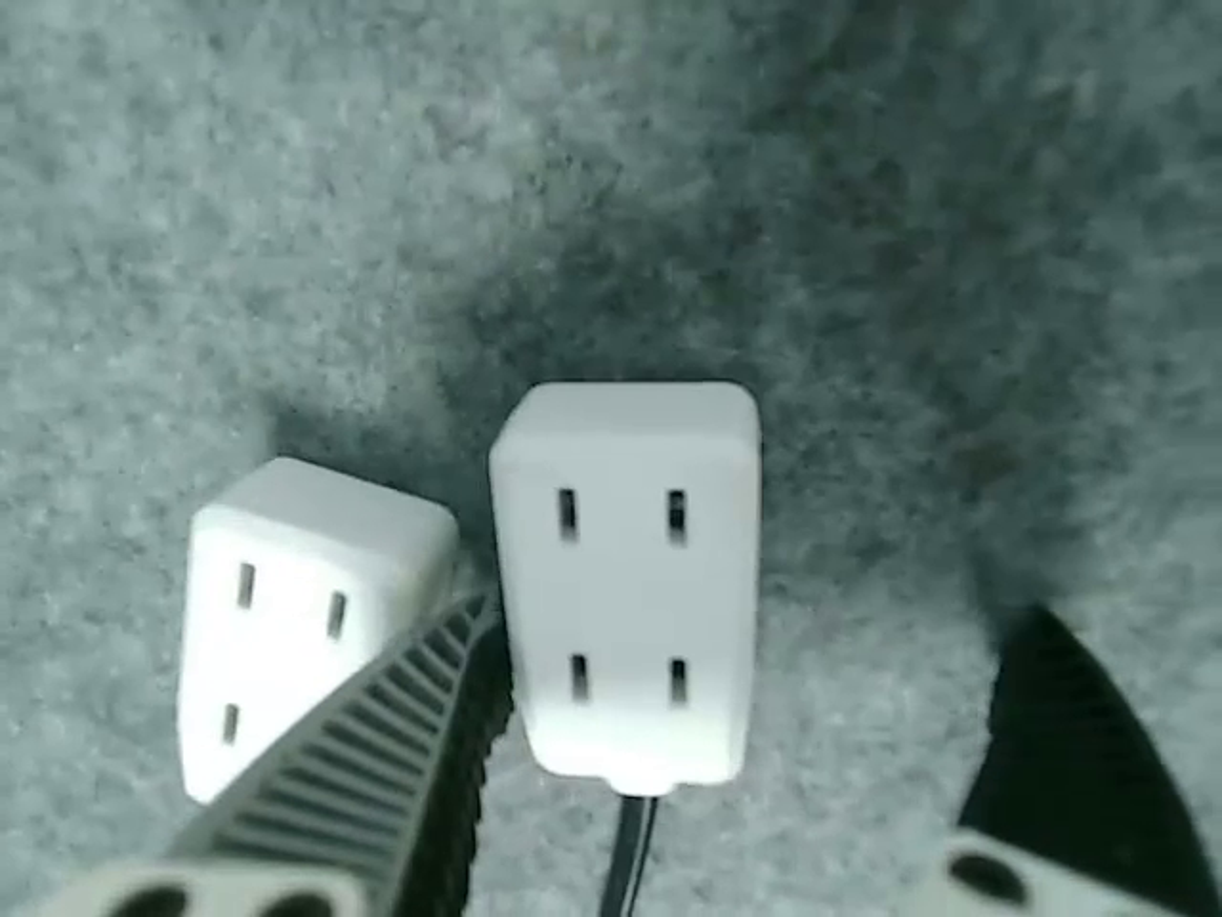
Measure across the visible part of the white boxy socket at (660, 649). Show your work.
Physical size ≈ 3.3 cm
Edges: (510, 649), (755, 649)
Size in the image = 755 − 510 = 245 px
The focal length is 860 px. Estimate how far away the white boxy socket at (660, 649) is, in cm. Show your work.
Distance = focal length × physical size ÷ size in the image = 860 × 3.3 ÷ 245 = 11.6 cm
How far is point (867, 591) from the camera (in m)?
0.126
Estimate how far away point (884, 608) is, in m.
0.127
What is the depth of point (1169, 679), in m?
0.126
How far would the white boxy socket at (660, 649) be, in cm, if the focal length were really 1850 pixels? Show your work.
Distance = focal length × physical size ÷ size in the image = 1850 × 3.3 ÷ 245 = 24.9 cm
